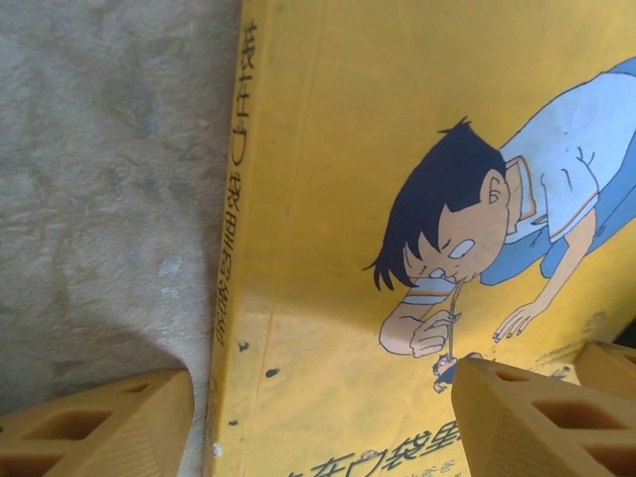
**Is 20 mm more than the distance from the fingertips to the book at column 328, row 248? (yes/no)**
no

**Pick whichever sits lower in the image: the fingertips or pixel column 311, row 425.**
pixel column 311, row 425

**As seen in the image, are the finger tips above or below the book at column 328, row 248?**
below

